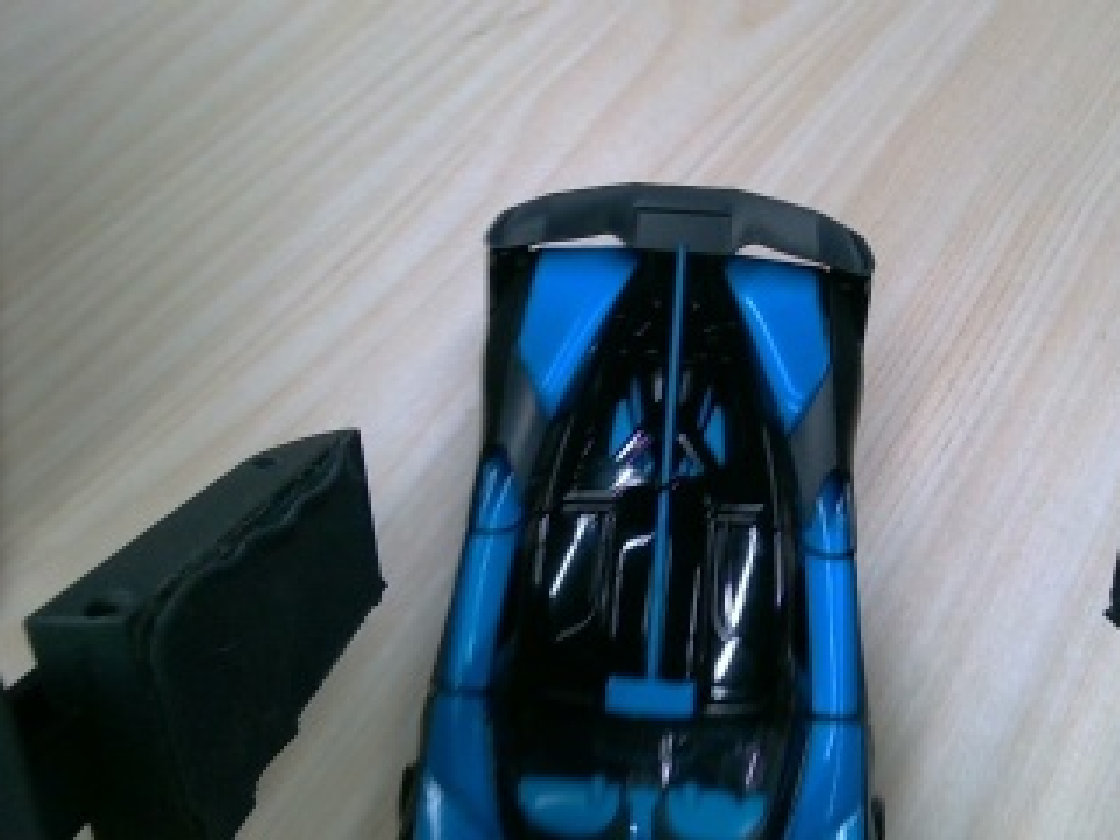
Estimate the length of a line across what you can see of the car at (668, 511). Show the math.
Real span ≈ 5.6 cm
Opposite edges: (470, 511), (855, 511)
Span in pixels = 855 − 470 = 385 px
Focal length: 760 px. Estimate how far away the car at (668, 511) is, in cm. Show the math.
Depth = focal length × real span ÷ span in pixels = 760 × 5.6 ÷ 385 = 11.1 cm
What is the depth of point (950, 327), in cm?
17.1
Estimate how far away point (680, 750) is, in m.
0.102
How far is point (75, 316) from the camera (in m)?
0.162
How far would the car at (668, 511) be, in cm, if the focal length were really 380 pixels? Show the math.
Depth = focal length × real span ÷ span in pixels = 380 × 5.6 ÷ 385 = 5.5 cm
